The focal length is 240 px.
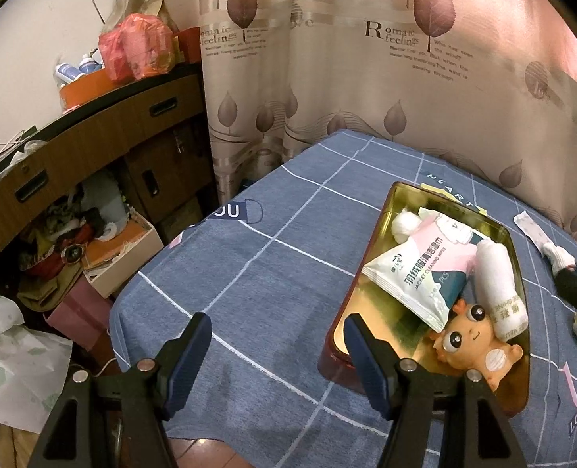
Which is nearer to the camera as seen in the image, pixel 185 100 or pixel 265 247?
pixel 265 247

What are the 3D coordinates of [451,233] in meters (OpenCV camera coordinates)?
(0.156, -0.003, 0.196)

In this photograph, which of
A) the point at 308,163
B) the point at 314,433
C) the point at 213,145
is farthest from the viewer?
the point at 213,145

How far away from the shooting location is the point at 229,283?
222 millimetres

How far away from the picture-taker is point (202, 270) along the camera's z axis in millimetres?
230

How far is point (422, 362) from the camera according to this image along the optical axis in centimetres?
15.9

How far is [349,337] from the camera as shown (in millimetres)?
101

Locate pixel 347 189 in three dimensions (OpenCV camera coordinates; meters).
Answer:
(0.086, -0.065, 0.343)

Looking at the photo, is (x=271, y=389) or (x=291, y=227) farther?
(x=291, y=227)

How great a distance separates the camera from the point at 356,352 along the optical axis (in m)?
0.090

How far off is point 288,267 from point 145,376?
0.605 ft

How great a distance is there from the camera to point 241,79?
0.493 metres

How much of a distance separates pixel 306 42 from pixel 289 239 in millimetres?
451

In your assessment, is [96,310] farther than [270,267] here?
Yes

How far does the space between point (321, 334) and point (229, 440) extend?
0.361 feet

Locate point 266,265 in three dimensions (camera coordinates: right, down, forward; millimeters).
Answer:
(-22, 31, 239)

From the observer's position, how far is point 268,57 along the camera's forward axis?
509 mm

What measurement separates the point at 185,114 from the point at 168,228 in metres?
0.403

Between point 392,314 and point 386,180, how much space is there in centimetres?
24.8

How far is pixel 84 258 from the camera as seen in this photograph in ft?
1.845

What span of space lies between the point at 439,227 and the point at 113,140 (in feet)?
2.209

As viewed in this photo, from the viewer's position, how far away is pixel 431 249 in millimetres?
189

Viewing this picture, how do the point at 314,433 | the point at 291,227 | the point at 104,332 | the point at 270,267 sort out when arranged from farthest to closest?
1. the point at 104,332
2. the point at 291,227
3. the point at 270,267
4. the point at 314,433
